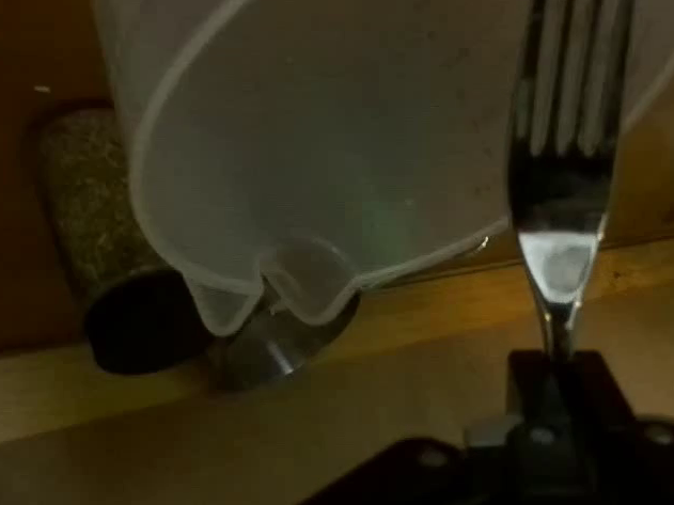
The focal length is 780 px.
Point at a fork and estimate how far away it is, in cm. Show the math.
Location: (563, 171)
Edges: (510, 143), (615, 156)
Size in the image = sqrt((615 - 510)^2 + (156 - 143)^2) = 106 px
True size: about 2.0 cm
Depth = focal length * true size / size in the image = 780 * 2.0 / 106 = 14.7 cm
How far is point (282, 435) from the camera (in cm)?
44.0
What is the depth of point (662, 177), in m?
0.590
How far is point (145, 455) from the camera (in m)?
0.400
